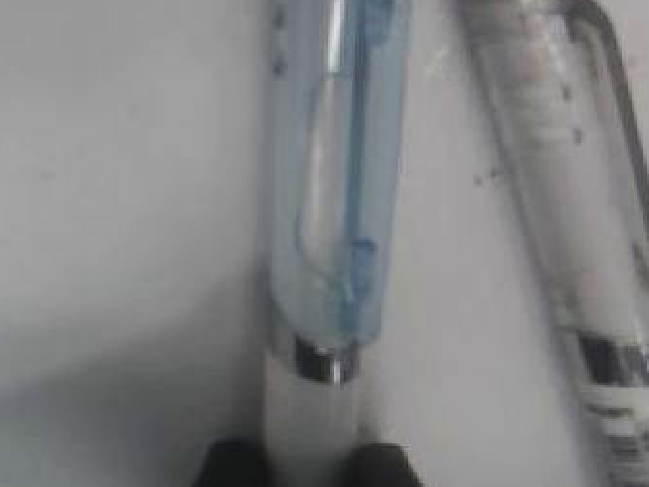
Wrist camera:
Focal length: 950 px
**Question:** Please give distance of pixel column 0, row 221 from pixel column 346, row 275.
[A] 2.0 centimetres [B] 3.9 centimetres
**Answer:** B

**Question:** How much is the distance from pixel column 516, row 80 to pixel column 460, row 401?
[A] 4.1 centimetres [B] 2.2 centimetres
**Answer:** A

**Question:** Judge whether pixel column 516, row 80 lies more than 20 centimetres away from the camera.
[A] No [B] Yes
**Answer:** A

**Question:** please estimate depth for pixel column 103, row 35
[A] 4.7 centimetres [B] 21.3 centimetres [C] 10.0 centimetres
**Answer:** C

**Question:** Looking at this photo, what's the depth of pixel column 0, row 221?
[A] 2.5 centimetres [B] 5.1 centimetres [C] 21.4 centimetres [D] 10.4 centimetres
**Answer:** D

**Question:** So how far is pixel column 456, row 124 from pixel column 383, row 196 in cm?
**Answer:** 1.2 centimetres

